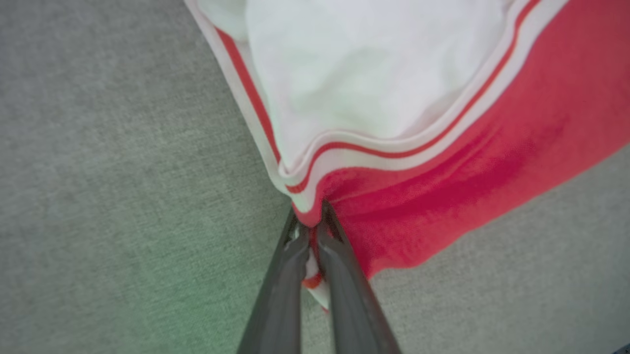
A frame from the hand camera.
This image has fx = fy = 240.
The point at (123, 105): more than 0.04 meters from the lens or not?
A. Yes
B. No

A

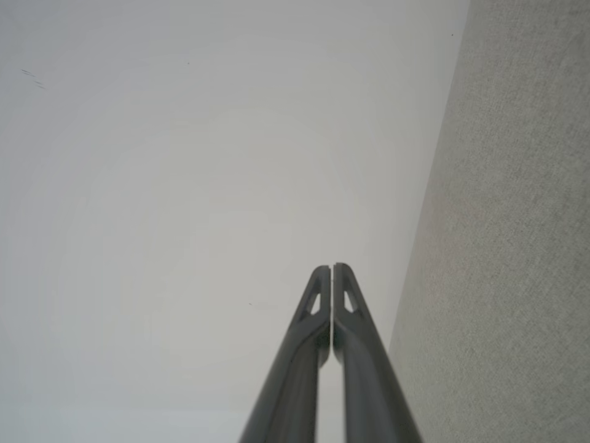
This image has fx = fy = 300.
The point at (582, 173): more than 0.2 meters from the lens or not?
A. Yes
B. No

B

